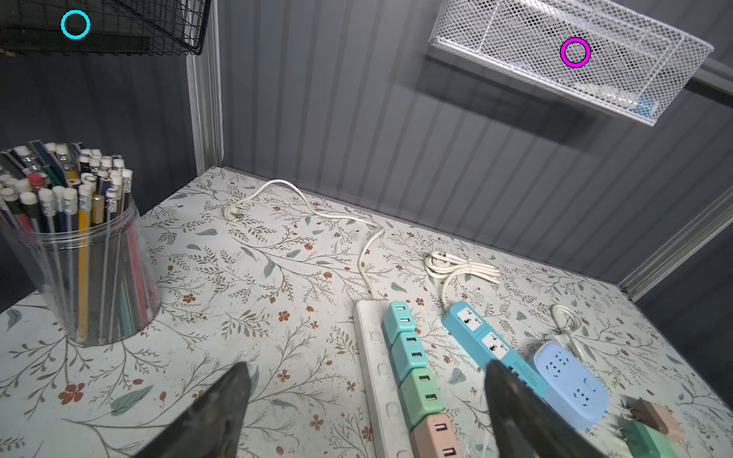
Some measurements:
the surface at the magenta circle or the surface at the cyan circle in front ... The surface at the cyan circle
